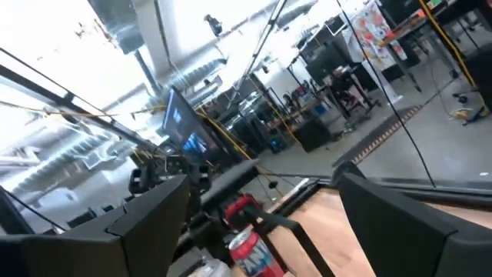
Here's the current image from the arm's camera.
How far should the fingers shift up or down, in the wrist frame, to be in line with the red can? (in millimeters) Reply in plain English.
Answer:
Shift 301 mm down to line up.
how far is the red can in front of gripper along the direction its pointing
(in millimeters) Reply in plain English.
Answer:
Roughly 252 mm ahead of the tips.
